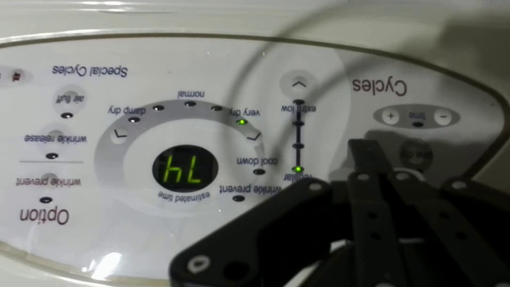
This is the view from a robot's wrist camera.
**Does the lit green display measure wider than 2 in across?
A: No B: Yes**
A: No

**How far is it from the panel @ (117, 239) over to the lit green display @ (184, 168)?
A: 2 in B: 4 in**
A: 2 in

